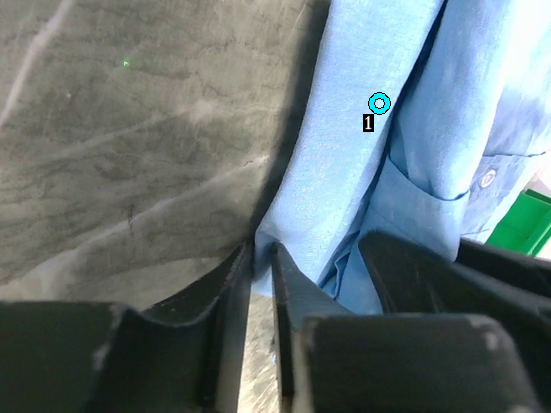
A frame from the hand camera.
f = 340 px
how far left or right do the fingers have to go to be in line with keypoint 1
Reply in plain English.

The arm's lateral step to align the jaws with keypoint 1 is 1.8 in to the right.

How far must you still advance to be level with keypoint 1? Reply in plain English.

Along the tool axis, keypoint 1 sits beyond the tool tip by 1.2 in.

